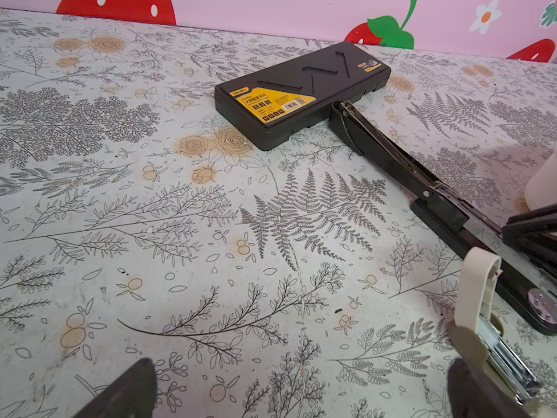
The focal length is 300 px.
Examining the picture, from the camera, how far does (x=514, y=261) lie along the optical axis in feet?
0.888

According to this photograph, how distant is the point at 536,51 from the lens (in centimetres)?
61.8

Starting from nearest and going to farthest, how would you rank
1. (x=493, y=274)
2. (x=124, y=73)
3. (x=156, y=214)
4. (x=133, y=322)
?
(x=493, y=274), (x=133, y=322), (x=156, y=214), (x=124, y=73)

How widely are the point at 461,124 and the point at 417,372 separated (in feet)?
1.104

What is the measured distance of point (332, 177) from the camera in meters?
0.306

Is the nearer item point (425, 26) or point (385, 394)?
point (385, 394)

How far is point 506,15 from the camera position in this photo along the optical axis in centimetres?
55.0

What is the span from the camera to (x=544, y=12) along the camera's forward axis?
558 mm

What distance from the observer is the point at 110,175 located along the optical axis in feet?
0.897

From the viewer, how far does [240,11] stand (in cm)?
48.5

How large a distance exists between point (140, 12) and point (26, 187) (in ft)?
1.105

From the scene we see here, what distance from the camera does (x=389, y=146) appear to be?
0.998 ft

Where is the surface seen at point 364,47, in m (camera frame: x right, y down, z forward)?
(0.151, -0.262, 0.502)

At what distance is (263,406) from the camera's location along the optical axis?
0.605ft

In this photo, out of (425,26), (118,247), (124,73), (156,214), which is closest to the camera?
(118,247)

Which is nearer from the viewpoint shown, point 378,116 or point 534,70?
point 378,116

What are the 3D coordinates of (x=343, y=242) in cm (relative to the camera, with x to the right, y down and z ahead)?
(5.8, 2.8, 26.1)

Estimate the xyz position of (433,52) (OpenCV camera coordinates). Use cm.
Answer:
(29.4, -27.6, 53.4)

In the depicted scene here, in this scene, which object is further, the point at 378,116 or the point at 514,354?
the point at 378,116

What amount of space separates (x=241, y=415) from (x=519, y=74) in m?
0.706

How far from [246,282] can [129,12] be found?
45.0cm

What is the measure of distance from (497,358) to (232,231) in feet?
0.702

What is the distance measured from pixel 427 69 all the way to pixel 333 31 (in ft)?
0.585
